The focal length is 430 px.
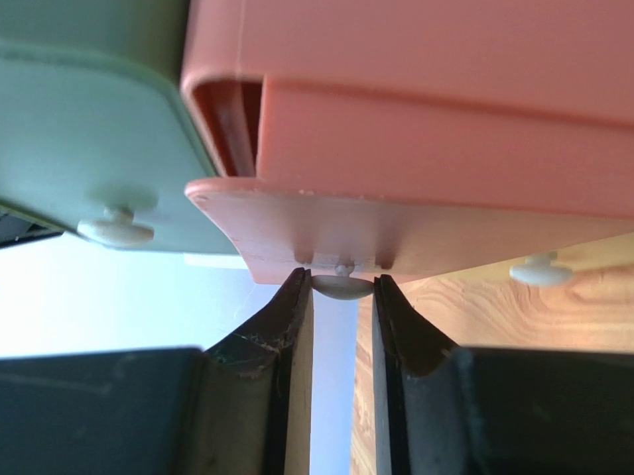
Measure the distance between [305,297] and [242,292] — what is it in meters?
0.646

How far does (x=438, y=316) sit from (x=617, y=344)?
0.665 feet

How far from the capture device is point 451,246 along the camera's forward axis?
0.090m

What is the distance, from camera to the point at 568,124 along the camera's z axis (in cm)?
5.8

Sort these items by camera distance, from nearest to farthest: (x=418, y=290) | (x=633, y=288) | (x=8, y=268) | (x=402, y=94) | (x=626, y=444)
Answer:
(x=626, y=444)
(x=402, y=94)
(x=633, y=288)
(x=418, y=290)
(x=8, y=268)

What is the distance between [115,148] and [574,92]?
0.077 metres

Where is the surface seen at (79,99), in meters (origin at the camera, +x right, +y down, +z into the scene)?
(-0.034, -0.020, 0.063)

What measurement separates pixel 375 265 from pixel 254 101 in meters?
0.076

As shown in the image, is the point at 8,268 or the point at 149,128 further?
the point at 8,268

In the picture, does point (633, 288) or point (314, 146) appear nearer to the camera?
point (314, 146)

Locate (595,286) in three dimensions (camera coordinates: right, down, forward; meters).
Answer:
(0.120, 0.021, 0.174)

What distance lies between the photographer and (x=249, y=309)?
74.6 cm

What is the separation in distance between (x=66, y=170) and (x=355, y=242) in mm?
66

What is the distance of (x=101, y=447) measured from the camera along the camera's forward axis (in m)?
0.032

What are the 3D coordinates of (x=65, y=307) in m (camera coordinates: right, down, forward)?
(-0.414, 0.116, 0.735)

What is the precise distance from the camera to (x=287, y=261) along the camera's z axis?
0.437 ft

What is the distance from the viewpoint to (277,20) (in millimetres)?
54

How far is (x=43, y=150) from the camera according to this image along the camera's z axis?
8.6 cm

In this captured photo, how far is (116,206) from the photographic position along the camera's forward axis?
0.126 meters

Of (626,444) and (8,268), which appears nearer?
(626,444)

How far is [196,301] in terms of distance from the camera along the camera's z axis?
743mm

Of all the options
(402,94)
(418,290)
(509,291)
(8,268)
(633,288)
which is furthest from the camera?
(8,268)

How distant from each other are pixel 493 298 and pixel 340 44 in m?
0.246
